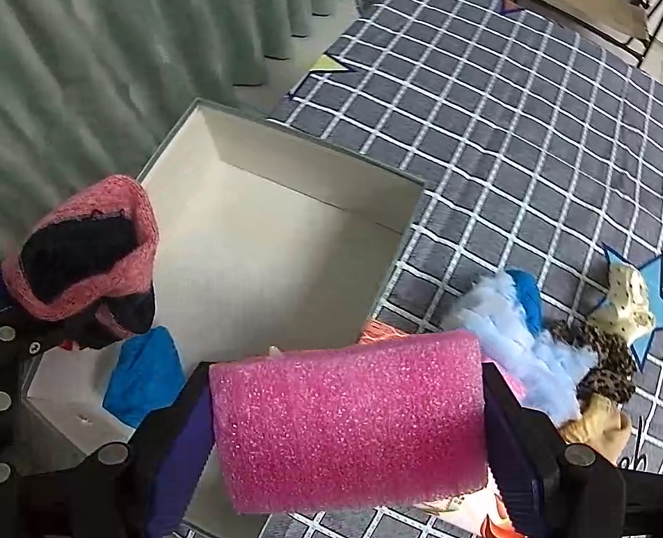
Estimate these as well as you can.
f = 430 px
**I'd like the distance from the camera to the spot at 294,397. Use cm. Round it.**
about 10 centimeters

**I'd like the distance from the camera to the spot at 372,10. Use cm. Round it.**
about 48 centimeters

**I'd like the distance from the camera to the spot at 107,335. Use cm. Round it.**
about 16 centimeters

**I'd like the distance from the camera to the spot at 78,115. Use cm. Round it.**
about 68 centimeters

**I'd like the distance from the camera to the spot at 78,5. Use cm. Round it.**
about 54 centimeters

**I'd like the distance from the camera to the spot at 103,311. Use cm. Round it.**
about 15 centimeters

